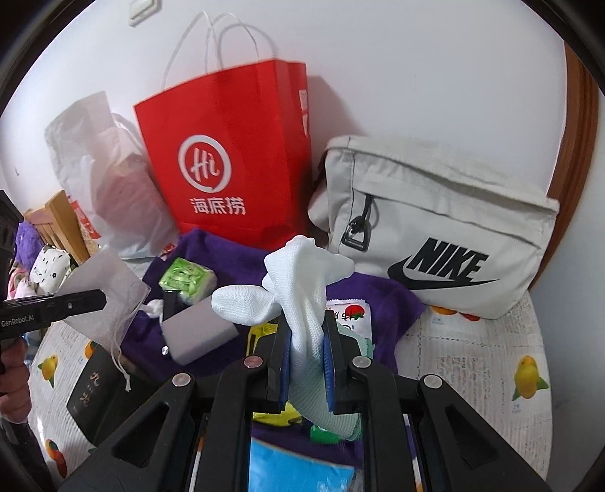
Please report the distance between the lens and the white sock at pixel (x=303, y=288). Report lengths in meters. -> That's 0.106 m.
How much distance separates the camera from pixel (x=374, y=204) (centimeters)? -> I'd estimate 24.2 cm.
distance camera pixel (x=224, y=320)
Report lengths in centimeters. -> I'd estimate 23.2 cm.
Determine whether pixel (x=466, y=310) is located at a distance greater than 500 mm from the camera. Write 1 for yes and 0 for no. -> 0
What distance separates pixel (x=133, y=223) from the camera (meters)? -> Roughly 0.316 m.
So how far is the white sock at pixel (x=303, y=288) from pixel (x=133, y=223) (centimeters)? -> Just about 37.2 cm.
